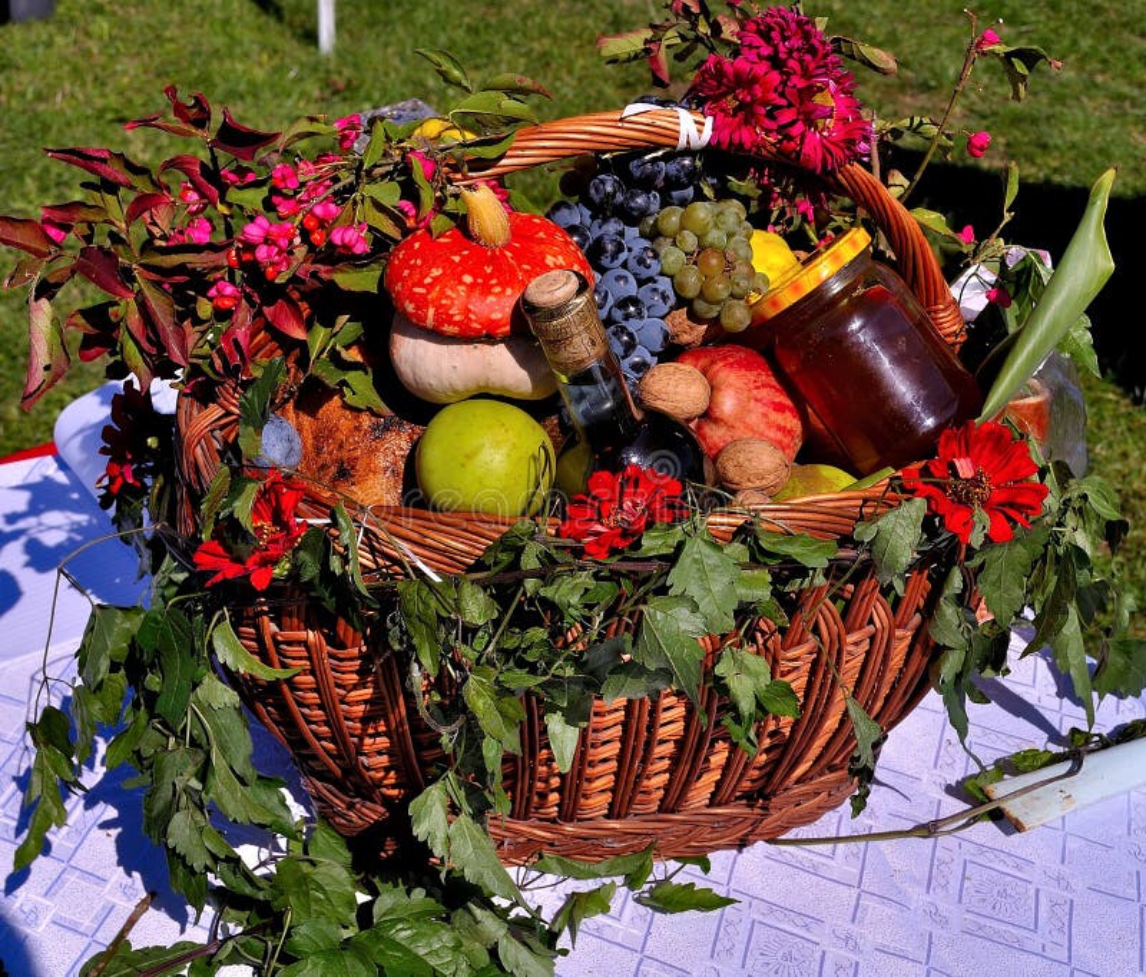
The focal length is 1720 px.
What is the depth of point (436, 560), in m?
0.83
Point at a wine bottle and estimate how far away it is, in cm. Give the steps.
Location: (602, 387)
Edges: (533, 281), (682, 482)
Size in pixels = sqrt((682 - 533)^2 + (482 - 281)^2) = 250 px
Physical size ≈ 13.7 cm
Depth = focal length * physical size / size in pixels = 1720 * 13.7 / 250 = 94.3 cm
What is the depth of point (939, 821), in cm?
100.3
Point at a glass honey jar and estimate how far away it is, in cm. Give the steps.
Location: (864, 357)
Edges: (801, 268), (933, 451)
Size in pixels = sqrt((933 - 801)^2 + (451 - 268)^2) = 226 px
Physical size ≈ 12.7 cm
Depth = focal length * physical size / size in pixels = 1720 * 12.7 / 226 = 96.7 cm
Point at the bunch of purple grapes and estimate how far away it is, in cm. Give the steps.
Location: (629, 249)
Edges: (629, 384), (632, 158)
Size in pixels = sqrt((632 - 629)^2 + (384 - 158)^2) = 226 px
Physical size ≈ 13.5 cm
Depth = focal length * physical size / size in pixels = 1720 * 13.5 / 226 = 102.7 cm
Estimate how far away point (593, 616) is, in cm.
83.8
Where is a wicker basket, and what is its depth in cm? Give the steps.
Location: (619, 741)
Edges: (247, 701), (946, 569)
Size in pixels = sqrt((946 - 247)^2 + (701 - 569)^2) = 711 px
Physical size ≈ 37.8 cm
Depth = focal length * physical size / size in pixels = 1720 * 37.8 / 711 = 91.4 cm
